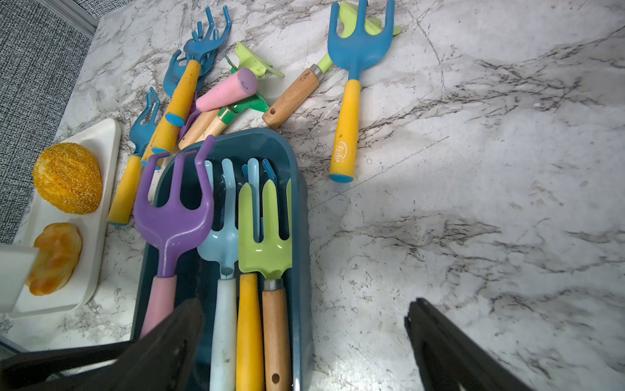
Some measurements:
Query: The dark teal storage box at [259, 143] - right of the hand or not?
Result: nope
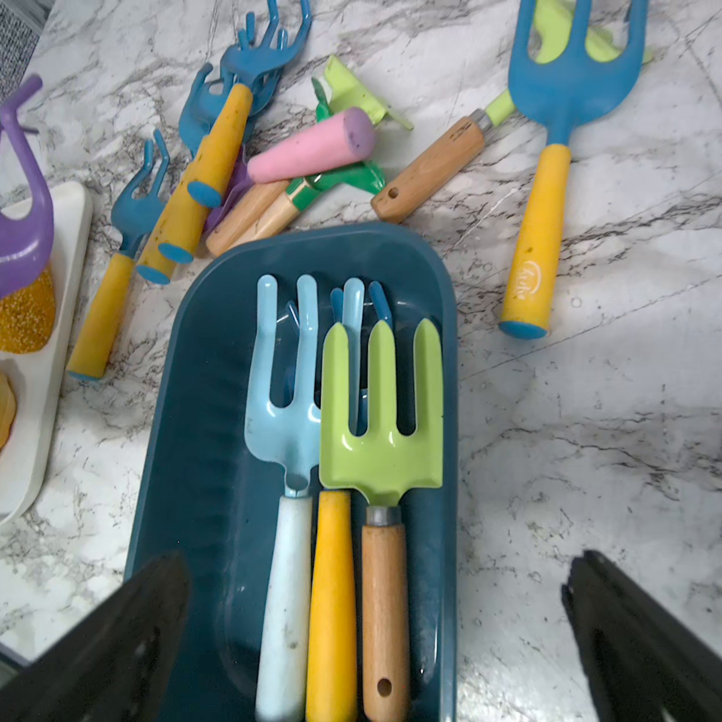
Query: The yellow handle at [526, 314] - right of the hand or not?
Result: yep
